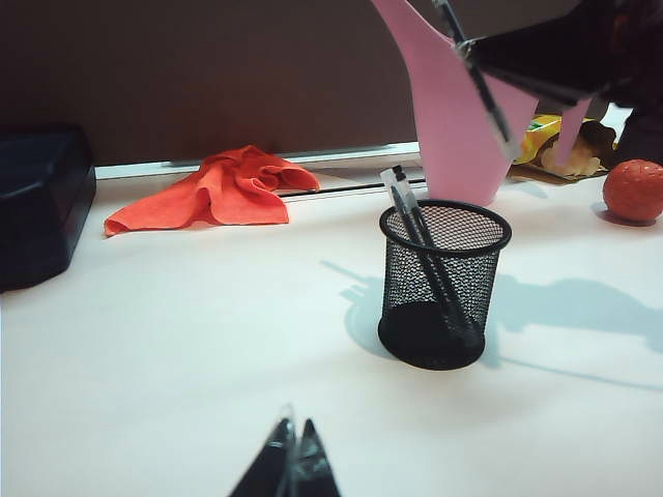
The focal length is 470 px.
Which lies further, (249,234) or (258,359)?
(249,234)

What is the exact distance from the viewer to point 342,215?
1.874 feet

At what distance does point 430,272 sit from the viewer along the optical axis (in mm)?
304

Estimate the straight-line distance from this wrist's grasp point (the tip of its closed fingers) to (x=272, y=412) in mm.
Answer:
217

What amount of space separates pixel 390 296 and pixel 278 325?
0.098 metres

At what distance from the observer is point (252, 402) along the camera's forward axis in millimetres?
307

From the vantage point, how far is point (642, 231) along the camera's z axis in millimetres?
543

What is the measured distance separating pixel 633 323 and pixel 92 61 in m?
0.648

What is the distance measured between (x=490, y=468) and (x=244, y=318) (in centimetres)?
21.4

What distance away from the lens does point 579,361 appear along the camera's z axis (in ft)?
1.130

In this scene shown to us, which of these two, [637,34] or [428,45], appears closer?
[637,34]

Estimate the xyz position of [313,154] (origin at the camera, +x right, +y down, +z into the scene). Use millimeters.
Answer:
(-42, -149, 736)

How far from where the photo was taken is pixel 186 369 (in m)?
0.333

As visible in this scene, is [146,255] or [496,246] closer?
[496,246]

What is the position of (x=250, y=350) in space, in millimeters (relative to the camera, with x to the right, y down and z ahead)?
(-67, 75, 351)

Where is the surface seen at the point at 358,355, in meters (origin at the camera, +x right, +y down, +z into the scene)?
(0.014, 0.078, 0.348)

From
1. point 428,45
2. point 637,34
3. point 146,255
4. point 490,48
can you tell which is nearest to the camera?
point 637,34

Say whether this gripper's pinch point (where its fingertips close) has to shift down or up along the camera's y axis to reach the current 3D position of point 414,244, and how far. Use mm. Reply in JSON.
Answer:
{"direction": "up", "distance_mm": 41}

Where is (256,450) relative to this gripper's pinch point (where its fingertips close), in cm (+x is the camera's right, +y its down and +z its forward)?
(-4.0, 7.9, 18.0)

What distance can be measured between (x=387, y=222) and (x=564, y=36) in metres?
0.153

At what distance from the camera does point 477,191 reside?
0.590m

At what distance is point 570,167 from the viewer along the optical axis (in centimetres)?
70.3

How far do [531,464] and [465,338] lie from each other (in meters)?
0.089

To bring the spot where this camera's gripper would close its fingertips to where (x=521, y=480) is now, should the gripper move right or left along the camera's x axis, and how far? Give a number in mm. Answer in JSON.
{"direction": "right", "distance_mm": 108}

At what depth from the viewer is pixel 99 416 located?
295mm

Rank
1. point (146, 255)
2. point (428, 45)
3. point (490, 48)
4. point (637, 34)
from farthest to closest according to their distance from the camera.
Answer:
point (428, 45) > point (146, 255) > point (490, 48) > point (637, 34)

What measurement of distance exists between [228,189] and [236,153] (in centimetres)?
9.0
